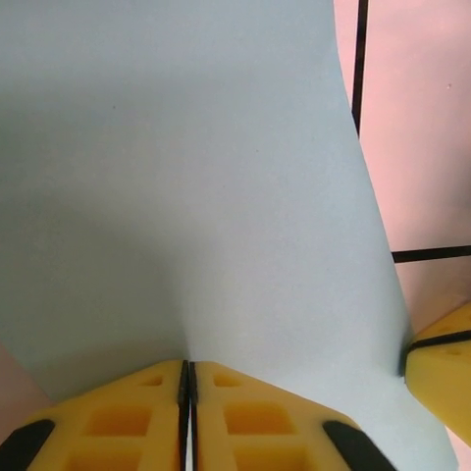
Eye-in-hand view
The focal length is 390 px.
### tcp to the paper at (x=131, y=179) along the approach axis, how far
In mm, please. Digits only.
12

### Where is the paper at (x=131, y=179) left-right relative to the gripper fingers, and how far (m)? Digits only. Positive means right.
-0.013

